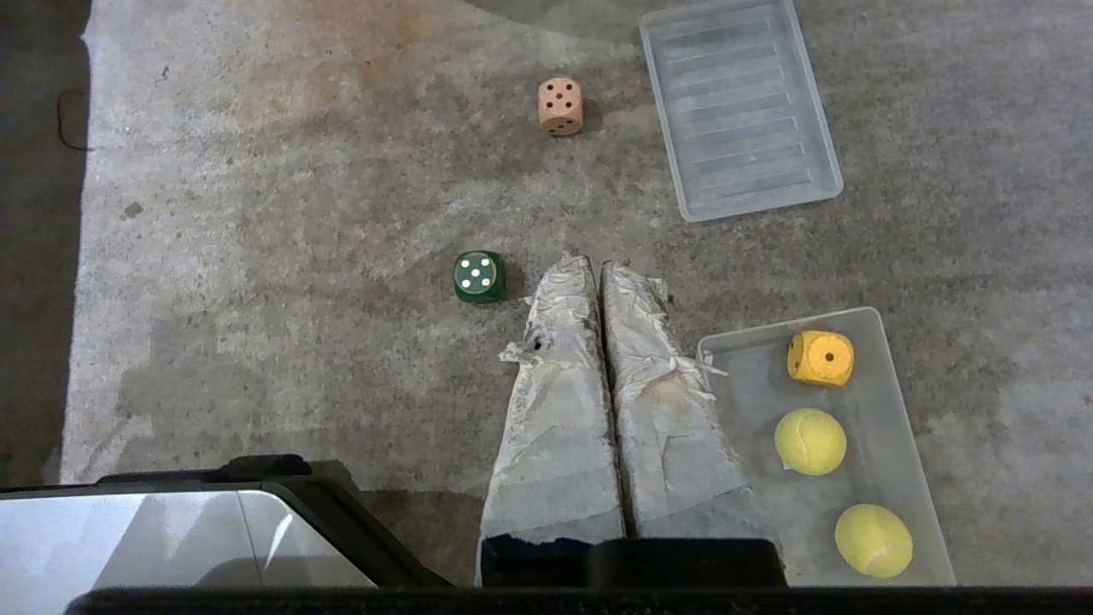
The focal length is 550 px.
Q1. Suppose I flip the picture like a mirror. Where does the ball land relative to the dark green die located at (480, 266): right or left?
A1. Left

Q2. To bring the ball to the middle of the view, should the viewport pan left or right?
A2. Right

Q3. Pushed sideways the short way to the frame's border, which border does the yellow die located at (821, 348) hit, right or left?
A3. Right

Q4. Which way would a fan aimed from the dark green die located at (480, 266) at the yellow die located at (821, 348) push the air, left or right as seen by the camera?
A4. Right

